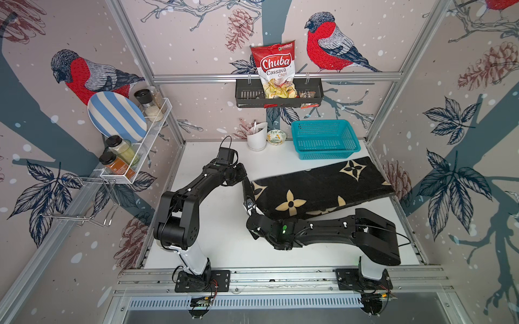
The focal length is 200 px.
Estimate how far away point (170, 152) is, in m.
1.19
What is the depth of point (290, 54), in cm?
81.5
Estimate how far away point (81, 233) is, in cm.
62.9
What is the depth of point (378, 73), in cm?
96.8
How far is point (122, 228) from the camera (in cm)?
78.6
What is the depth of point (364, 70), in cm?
95.6
